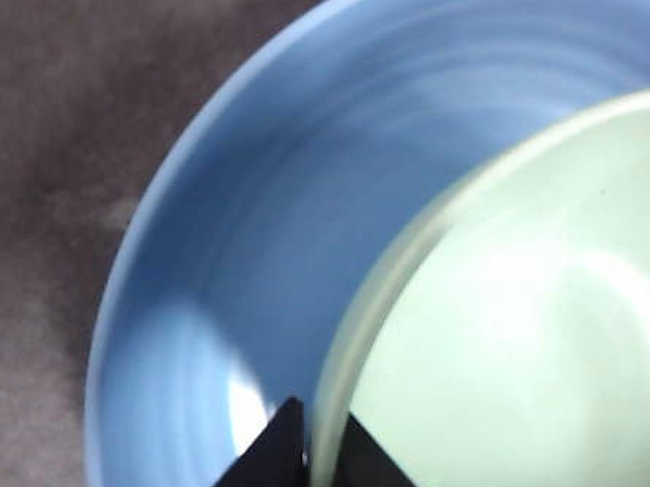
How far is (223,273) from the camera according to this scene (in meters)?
0.15

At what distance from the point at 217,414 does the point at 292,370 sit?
2.0 cm

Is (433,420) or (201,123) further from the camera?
(433,420)

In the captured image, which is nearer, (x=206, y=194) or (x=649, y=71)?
(x=206, y=194)

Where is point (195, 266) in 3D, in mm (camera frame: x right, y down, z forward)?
(-28, 5, 145)

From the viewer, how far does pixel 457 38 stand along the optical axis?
15.4 cm

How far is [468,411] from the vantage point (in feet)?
0.52

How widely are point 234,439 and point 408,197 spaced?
0.235 ft

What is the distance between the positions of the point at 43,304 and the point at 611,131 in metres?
0.12

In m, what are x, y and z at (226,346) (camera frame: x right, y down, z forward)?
(-0.022, 0.024, 0.151)

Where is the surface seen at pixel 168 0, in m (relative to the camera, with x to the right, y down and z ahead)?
(-0.035, -0.055, 0.151)

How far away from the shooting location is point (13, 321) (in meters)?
0.15

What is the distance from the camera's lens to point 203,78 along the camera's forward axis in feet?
0.51

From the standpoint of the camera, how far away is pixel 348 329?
10.5 centimetres

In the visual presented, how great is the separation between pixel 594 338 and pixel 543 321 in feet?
0.05

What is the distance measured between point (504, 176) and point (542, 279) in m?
0.06

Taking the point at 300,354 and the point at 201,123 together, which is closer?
the point at 201,123

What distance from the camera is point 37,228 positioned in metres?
0.15

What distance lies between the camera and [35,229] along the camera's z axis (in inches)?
5.85

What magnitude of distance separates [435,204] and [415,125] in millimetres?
56

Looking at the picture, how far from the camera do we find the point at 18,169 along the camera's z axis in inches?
5.77
